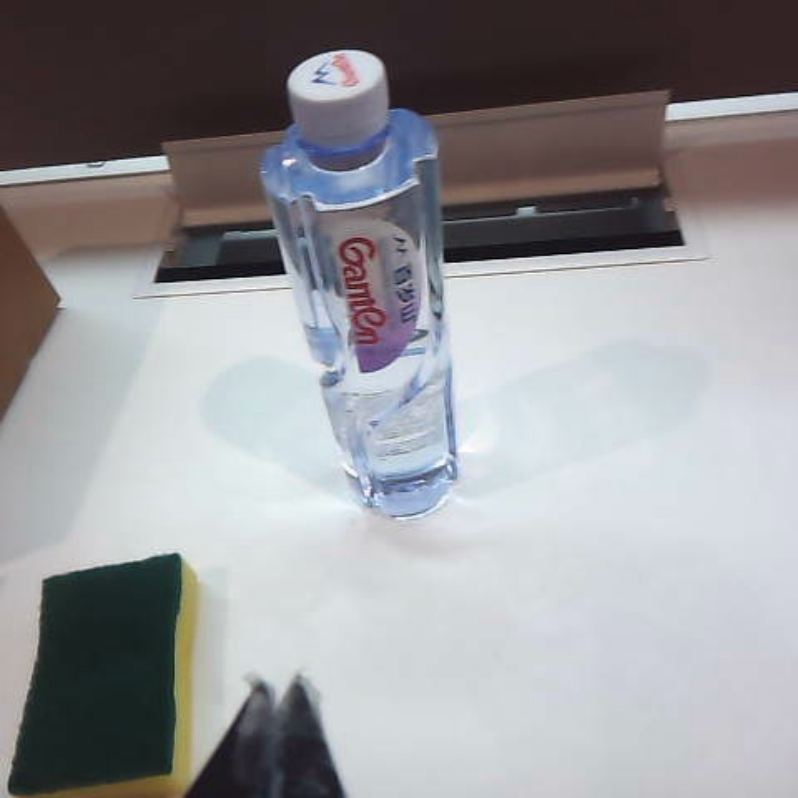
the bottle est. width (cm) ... 5.8
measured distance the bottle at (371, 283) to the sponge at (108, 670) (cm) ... 21.4
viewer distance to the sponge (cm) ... 34.3
